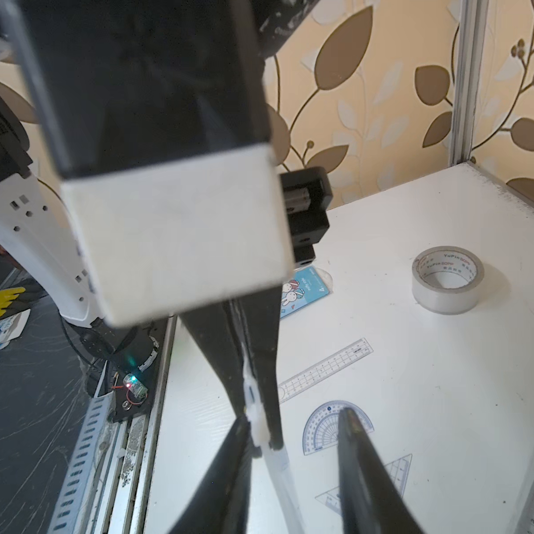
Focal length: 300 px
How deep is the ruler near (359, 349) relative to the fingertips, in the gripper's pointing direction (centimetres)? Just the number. 28.0
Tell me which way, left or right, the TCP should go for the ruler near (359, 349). right
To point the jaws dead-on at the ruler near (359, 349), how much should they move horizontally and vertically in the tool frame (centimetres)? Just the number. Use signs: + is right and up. (10.3, -21.8)
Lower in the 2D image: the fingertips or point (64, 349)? the fingertips
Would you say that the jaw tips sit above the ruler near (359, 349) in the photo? no
